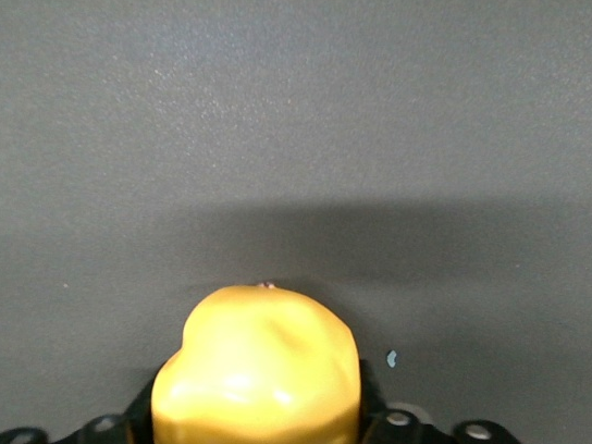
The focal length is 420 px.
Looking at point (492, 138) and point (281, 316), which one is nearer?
point (281, 316)

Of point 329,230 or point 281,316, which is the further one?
point 329,230

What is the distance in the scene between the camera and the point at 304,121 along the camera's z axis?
0.487 feet

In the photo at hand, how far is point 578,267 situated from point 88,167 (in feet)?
0.597

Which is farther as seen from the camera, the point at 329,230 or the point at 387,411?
the point at 329,230

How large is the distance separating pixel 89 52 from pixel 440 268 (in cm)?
14.5

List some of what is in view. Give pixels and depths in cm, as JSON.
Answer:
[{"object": "potato", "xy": [256, 377], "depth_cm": 11.1}]

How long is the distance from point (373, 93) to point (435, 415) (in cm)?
12.4

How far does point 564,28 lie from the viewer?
5.71 inches

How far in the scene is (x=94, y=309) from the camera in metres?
0.156

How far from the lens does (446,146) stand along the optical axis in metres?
0.149

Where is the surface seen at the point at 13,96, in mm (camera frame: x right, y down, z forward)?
(-99, -44, 148)

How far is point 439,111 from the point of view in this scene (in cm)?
14.8

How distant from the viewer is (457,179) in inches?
5.93

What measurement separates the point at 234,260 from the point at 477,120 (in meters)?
0.099

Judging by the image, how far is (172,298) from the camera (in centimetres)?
15.6

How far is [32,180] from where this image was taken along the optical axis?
15.1cm

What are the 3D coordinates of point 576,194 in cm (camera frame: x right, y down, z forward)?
(10.0, -1.0, 15.1)
